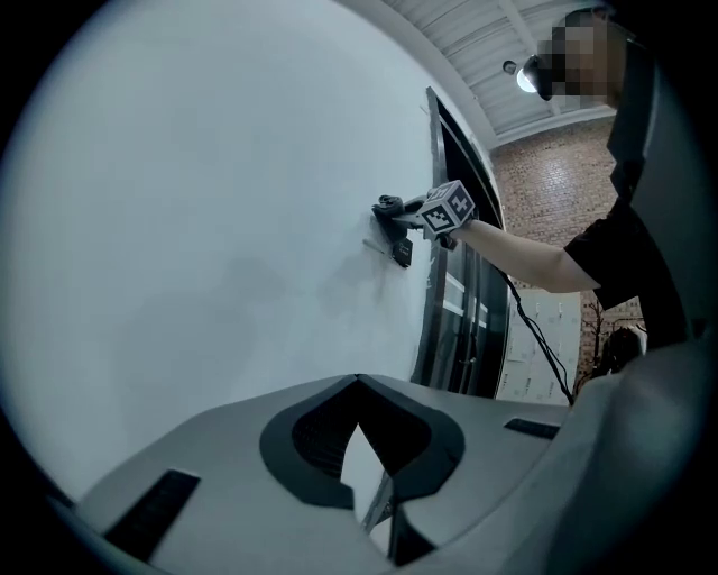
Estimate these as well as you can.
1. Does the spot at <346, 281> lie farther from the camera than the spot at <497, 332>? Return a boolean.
False
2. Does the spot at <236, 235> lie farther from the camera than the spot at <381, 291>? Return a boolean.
False
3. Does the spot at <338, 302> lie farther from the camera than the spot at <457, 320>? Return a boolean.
False
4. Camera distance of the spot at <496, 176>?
The depth is 153.7 cm.
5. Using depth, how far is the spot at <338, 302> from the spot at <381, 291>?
That's roughly 12.8 cm.
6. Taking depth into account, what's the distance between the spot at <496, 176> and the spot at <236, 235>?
It's about 261.8 cm.
